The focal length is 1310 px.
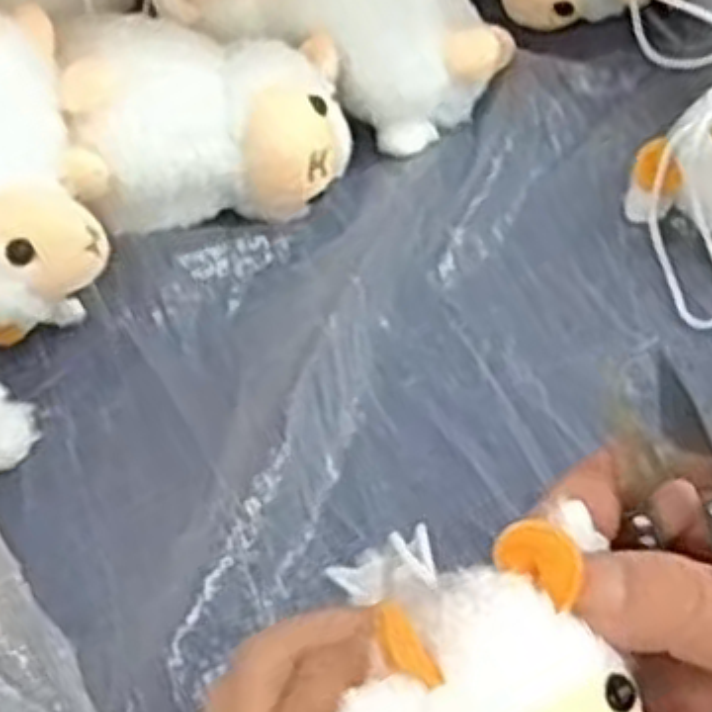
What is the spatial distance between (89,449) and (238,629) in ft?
0.28

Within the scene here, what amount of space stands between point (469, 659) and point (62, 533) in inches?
7.17

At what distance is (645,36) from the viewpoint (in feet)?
1.55

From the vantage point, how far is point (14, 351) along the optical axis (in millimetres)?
428

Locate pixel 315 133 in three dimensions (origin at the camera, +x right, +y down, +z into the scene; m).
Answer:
(-0.013, -0.073, 0.436)

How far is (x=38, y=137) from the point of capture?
0.41 meters

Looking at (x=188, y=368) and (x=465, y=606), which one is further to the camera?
(x=188, y=368)

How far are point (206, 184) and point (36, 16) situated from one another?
0.242 feet

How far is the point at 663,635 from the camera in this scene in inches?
10.21

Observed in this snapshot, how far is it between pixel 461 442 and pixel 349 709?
174mm

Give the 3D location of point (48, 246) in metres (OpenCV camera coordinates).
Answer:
(-0.090, -0.032, 0.391)

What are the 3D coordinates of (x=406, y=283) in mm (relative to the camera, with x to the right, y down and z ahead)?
(17, -24, 441)

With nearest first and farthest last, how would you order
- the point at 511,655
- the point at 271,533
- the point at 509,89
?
the point at 511,655 → the point at 271,533 → the point at 509,89

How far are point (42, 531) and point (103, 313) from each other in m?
0.08

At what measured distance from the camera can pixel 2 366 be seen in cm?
42.5

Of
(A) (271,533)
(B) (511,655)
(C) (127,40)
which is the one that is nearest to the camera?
(B) (511,655)

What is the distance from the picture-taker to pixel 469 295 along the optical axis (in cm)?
43.9

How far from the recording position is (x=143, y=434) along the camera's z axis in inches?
16.29

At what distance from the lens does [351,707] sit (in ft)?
0.80

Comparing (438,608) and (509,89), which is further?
(509,89)

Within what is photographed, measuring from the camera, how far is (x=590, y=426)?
40.5 centimetres

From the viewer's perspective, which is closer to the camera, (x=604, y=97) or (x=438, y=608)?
(x=438, y=608)

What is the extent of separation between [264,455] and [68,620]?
73mm
